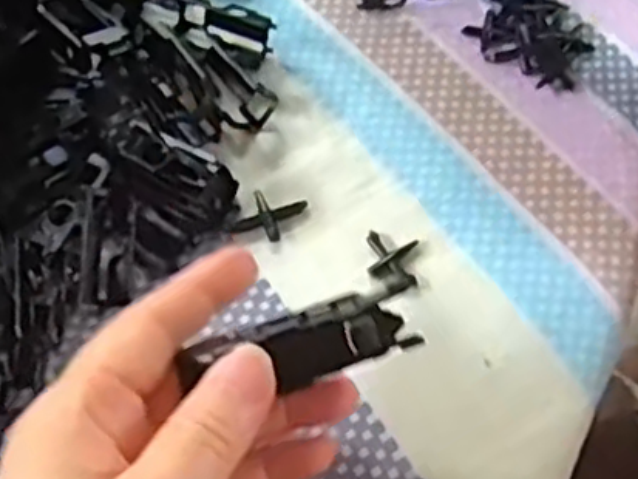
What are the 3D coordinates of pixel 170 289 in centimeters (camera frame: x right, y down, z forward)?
(-4.0, 1.3, 25.8)

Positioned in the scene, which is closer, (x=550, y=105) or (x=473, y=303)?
(x=473, y=303)

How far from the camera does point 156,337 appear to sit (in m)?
0.252

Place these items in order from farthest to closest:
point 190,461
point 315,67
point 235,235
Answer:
point 315,67, point 235,235, point 190,461

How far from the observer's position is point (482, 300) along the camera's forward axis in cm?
30.6

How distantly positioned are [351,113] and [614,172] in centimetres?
9.7

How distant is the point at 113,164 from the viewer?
1.040ft

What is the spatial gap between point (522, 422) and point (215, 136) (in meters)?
0.147

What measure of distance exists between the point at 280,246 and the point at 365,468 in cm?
8.0

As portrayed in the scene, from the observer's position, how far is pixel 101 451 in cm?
22.8

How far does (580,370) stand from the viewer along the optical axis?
11.65 inches

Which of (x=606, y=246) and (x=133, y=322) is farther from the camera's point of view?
(x=606, y=246)

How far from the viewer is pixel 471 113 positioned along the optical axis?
34.3cm

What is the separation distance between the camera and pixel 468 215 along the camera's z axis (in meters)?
0.322

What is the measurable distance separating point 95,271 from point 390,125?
11.6cm

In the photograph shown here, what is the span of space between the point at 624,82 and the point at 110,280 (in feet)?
0.657

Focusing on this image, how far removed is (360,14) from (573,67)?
0.281ft

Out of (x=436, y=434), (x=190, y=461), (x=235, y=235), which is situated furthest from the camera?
(x=235, y=235)

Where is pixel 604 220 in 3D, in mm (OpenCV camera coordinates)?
(98, -7, 319)

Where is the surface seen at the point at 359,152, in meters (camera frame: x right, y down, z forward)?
(0.015, -0.032, 0.336)

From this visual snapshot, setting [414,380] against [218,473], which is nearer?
[218,473]

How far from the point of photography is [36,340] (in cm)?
30.2

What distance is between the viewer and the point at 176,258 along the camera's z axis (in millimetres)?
320
